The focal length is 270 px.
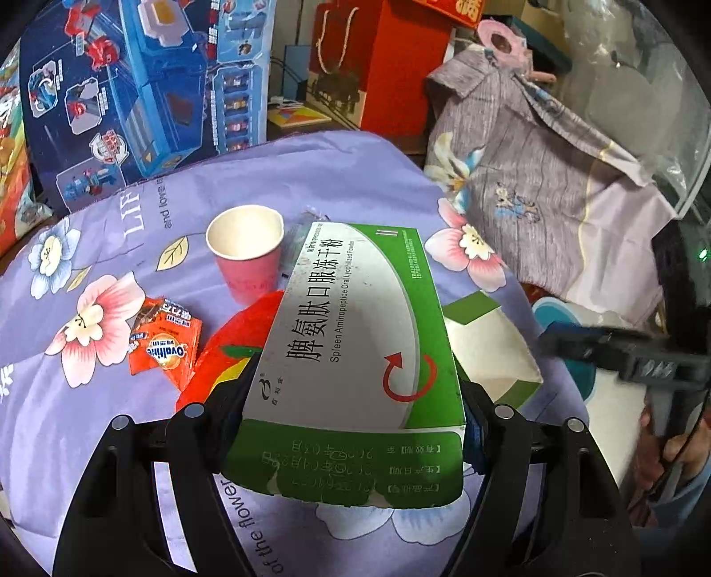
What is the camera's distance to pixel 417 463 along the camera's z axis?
0.210ft

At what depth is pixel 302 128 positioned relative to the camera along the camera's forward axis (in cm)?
54.9

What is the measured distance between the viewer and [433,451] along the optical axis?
6.6cm

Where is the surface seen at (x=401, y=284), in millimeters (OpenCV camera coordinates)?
(25, -2, 127)

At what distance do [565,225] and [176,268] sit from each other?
812mm

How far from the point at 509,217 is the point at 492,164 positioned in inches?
6.75

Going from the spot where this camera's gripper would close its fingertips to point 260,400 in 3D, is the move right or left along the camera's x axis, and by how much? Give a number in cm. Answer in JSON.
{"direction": "left", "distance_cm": 2.8}

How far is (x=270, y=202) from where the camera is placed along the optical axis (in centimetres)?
36.0

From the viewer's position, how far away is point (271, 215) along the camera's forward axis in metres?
0.25

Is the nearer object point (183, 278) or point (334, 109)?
point (183, 278)

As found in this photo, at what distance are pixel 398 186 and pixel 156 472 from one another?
1.606 feet

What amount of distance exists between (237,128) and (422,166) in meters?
0.43

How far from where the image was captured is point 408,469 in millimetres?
63

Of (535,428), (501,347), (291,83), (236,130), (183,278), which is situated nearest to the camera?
(535,428)

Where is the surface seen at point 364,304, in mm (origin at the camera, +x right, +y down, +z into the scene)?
(7, 7, 115)

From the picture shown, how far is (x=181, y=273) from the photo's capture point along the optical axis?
27.0cm

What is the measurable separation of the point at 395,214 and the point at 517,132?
480mm

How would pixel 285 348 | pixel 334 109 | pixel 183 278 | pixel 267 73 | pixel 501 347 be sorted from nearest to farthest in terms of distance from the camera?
pixel 285 348, pixel 501 347, pixel 183 278, pixel 267 73, pixel 334 109

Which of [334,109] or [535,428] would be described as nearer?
[535,428]

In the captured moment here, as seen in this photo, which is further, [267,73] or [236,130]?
[236,130]

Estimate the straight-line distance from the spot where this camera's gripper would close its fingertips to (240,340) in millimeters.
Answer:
106

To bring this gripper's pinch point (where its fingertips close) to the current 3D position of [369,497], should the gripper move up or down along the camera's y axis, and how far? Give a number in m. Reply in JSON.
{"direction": "down", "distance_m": 0.023}

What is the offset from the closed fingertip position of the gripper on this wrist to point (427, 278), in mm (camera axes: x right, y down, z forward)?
(40, -40, 2)

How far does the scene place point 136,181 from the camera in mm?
323

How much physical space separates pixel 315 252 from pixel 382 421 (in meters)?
0.10

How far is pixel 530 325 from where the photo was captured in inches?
12.32

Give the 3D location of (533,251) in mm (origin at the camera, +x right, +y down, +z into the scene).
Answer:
(396, -78, 483)
